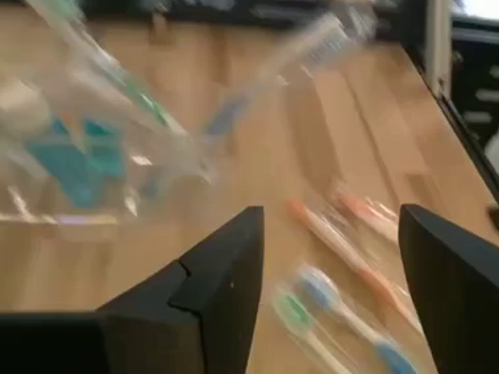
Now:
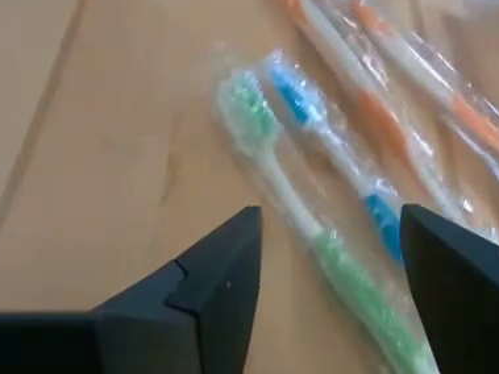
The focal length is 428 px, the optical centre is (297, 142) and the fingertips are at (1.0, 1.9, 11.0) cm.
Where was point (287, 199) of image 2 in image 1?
[333, 365]
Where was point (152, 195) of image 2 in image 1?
out of view
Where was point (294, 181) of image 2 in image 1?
[331, 350]
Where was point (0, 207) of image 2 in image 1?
out of view
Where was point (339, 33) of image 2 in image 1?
[336, 230]
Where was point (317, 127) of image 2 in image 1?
[335, 306]
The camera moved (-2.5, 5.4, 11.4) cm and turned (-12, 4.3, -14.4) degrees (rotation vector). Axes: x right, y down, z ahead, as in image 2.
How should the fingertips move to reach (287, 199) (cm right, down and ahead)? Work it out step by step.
Match in image 1: (333, 365)
Lens distortion: small
Without the rotation = (333, 365) rotated by (12, -4.3, 14.4) degrees = (258, 260)
Parallax in y = 260 - 199 = 61 px
Pixels from centre = 260 - 142 = 118 px
Depth = (focal length × move down - pixels from centre × move ahead) / parallax = (428 × 5.4 - 118 × 11.4) / 61 = (2311.2 - 1345.2) / 61 = 966 / 61 = 15.8 cm
Right of the camera = (x - centre x) × depth / focal length = (287 - 297) × 15.8 / 428 = -0.4 cm
Down from the camera = (y - centre y) × depth / focal length = (199 - 142) × 15.8 / 428 = 2.1 cm
From the fingertips = (right, down, depth) - fingertips = (-0.4, 2.1, 15.8) - (1.0, 1.9, 11.0) = (-1.4, 0.2, 4.8) cm
Would the fingertips close on that exact spot? no
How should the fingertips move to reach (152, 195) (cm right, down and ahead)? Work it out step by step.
Match in image 1: out of view, so can't triangulate
Estimated depth ≈ 13.9 cm
Right of the camera = (x - centre x) × depth / focal length = (152 - 297) × 13.9 / 428 = -4.7 cm
Down from the camera = (y - centre y) × depth / focal length = (195 - 142) × 13.9 / 428 = 1.7 cm
From the fingertips = (right, down, depth) - fingertips = (-4.7, 1.7, 13.9) - (1.0, 1.9, 11.0) = (-5.7, -0.2, 2.9) cm
Would the fingertips close on that exact spot? no
